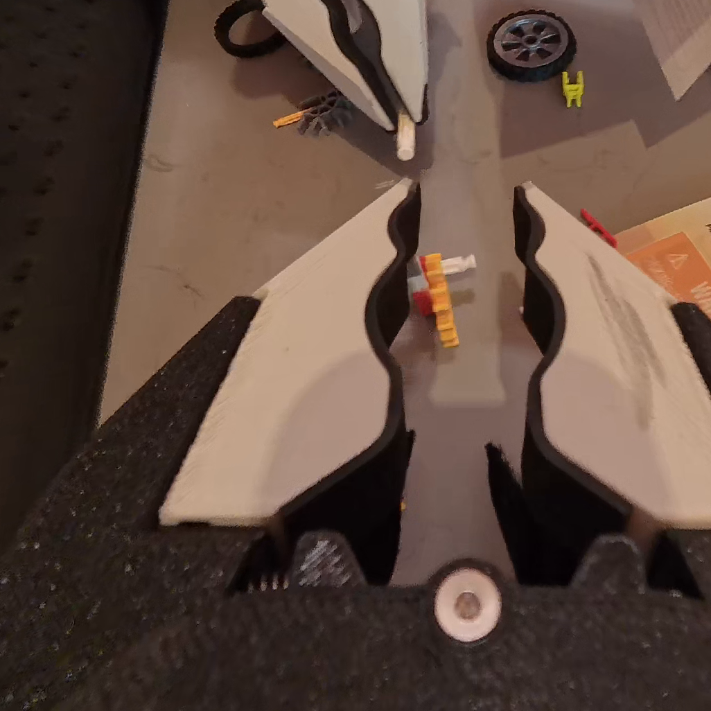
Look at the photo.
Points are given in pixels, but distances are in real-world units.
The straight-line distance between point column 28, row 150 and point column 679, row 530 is 0.318 m.
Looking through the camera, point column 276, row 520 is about 0.070 m away.
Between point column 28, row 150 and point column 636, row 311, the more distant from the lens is point column 28, row 150.
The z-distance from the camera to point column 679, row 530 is 0.061 m.
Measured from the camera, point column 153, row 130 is 0.304 m away.
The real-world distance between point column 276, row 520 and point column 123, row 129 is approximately 0.278 m.
